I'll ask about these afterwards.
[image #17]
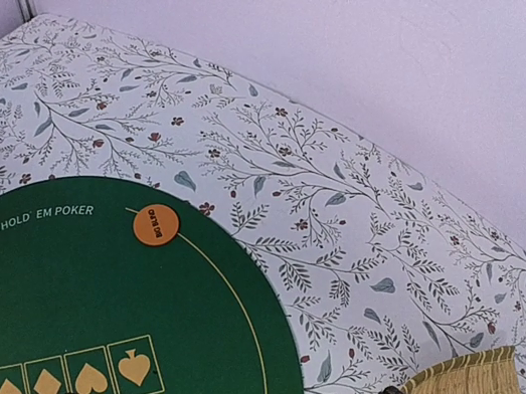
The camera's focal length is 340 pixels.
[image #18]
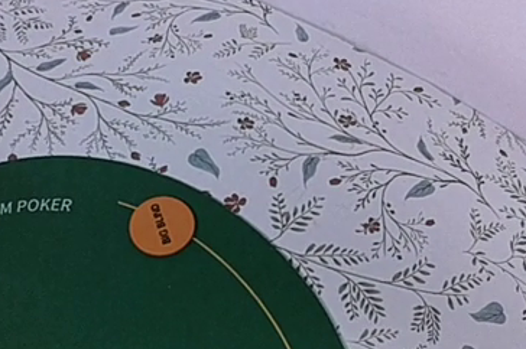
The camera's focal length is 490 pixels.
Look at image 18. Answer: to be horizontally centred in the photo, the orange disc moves right.
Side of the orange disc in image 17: left.
